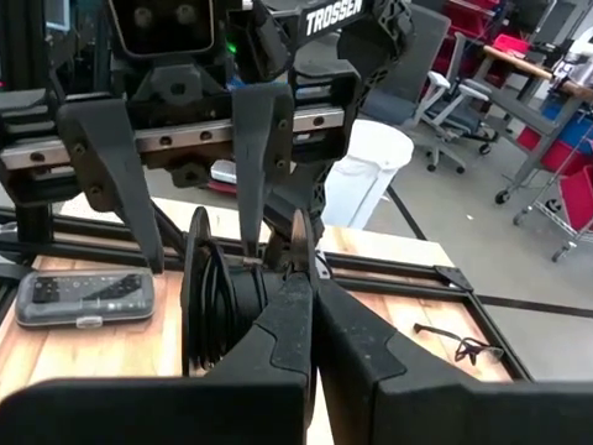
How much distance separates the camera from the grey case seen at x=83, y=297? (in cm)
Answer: 47.8 cm
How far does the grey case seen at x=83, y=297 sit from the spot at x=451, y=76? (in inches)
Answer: 135.6 in
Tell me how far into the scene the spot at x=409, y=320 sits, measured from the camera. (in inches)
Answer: 26.7 in
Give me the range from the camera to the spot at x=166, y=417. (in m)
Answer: 0.034 m
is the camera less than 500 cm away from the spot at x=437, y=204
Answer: yes
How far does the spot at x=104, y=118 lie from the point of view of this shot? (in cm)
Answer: 15.8 cm
